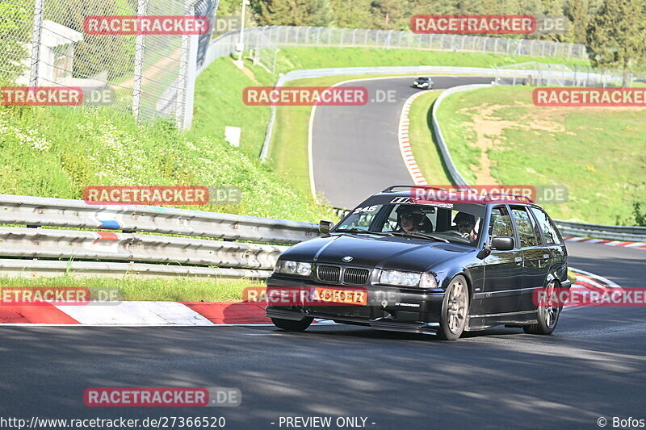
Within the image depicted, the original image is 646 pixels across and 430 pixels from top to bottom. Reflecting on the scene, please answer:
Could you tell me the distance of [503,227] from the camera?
11.5m

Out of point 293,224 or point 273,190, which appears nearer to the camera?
point 293,224

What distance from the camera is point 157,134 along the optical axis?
17.8 meters

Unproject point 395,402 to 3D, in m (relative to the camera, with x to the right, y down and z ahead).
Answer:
(0.47, 1.22, 6.17)

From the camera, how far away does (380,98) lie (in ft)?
224

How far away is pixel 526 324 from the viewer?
1159cm

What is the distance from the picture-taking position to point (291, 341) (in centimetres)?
892

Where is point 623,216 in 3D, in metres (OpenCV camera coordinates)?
(14.79, 0.08, 46.84)

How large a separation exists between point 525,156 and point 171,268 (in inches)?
1795

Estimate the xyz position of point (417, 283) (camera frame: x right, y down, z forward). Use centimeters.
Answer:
(94, 68, 948)

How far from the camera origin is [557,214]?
46.1 meters

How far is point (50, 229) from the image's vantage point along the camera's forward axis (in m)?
10.5

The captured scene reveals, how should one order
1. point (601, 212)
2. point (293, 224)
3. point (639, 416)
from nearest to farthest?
point (639, 416) → point (293, 224) → point (601, 212)

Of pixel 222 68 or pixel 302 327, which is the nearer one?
pixel 302 327

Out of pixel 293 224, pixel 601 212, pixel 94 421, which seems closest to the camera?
pixel 94 421

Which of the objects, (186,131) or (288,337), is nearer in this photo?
(288,337)

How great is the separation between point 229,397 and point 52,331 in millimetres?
2858

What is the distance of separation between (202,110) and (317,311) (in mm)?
33624

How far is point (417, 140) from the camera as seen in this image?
53.8 meters

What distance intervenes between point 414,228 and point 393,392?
448 cm

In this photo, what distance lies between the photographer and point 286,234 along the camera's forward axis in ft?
45.1

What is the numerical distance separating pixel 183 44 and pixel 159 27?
4.02 ft

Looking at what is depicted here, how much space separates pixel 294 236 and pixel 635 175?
4485cm
